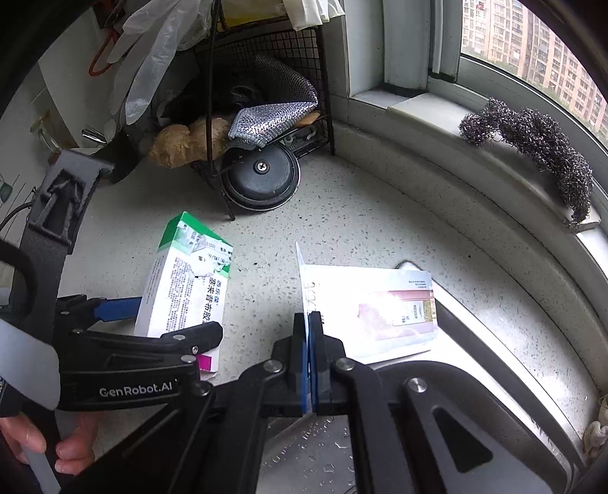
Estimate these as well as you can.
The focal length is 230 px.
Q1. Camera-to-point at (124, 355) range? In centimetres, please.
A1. 7.1

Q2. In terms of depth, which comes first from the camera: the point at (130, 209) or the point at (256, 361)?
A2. point at (256, 361)

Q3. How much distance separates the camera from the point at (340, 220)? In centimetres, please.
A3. 24.4

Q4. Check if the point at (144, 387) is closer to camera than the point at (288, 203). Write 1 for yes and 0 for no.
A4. 1

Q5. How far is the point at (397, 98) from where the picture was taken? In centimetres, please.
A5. 20.9

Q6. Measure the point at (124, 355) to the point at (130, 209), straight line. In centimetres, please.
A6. 35.0

